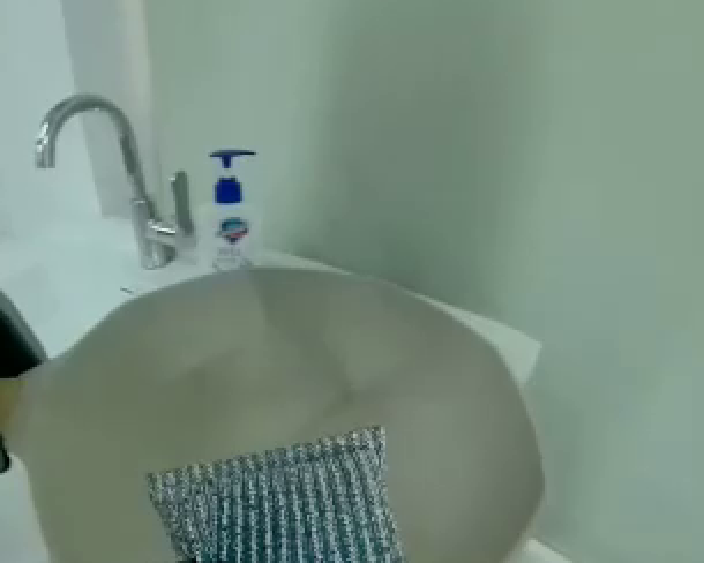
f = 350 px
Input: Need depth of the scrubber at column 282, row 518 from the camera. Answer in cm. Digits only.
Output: 10.1
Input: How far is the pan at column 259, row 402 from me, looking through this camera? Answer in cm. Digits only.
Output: 27.8
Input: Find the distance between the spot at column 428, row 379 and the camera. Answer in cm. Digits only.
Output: 28.2
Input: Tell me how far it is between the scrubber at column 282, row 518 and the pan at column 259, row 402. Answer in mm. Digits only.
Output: 187
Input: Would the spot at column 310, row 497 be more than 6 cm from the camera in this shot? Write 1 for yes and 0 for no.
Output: 1
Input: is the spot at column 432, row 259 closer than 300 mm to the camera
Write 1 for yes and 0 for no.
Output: 0
